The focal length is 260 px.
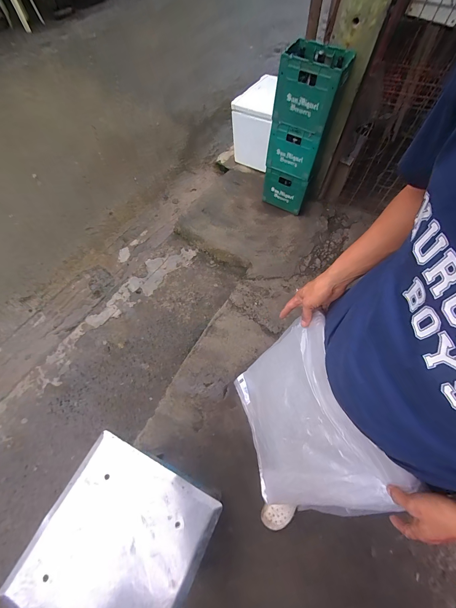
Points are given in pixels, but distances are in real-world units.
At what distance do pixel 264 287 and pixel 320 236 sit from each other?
1.857 feet

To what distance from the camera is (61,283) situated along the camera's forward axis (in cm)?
181.2

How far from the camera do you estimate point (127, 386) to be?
1.461 m

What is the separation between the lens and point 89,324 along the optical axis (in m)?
1.600

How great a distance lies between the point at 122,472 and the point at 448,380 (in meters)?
0.765

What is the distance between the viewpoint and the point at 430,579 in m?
0.905

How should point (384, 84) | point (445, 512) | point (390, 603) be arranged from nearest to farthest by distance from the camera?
point (445, 512) → point (390, 603) → point (384, 84)

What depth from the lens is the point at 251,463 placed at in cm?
111.4

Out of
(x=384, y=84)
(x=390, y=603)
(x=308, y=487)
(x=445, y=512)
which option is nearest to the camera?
(x=445, y=512)

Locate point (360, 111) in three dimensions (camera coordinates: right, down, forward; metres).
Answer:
(0.712, -1.039, 1.385)

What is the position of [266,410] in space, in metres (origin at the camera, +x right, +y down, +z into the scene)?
(0.100, 0.272, 0.657)

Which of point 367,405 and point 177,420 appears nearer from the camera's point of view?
point 367,405

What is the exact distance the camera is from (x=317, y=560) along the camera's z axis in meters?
0.967

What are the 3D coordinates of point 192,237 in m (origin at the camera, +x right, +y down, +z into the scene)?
(-0.247, -0.468, 1.802)

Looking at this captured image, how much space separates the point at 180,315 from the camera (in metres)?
1.642

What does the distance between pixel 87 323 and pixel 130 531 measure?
124.1cm

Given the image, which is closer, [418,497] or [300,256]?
[418,497]

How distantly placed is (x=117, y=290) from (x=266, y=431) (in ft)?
4.773

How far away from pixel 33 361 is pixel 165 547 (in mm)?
1442

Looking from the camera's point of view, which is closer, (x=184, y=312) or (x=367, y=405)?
(x=367, y=405)

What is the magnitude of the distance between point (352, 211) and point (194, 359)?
150.6cm

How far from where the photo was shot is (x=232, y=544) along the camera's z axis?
0.984 metres

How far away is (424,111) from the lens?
1292 millimetres
